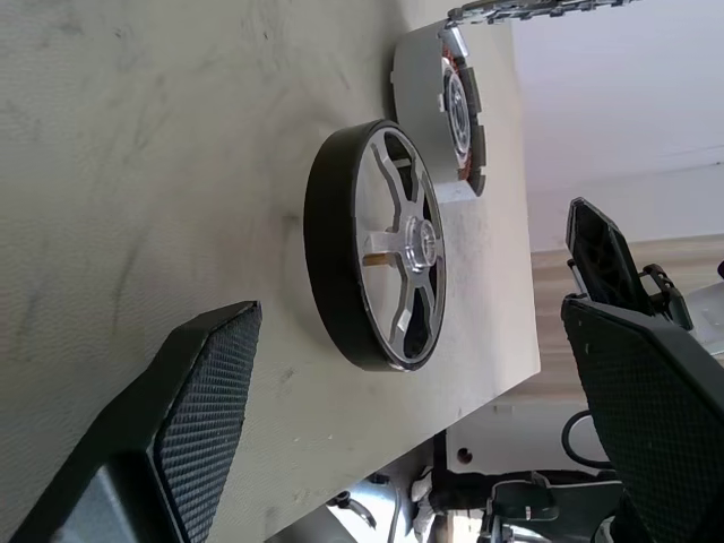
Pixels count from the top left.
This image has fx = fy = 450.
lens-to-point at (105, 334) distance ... 8.2 centimeters
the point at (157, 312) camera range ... 9.3 centimeters
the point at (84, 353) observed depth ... 7.8 centimeters
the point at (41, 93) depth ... 7.6 centimeters
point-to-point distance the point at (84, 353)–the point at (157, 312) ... 1.7 centimeters
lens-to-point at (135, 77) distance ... 9.2 centimeters
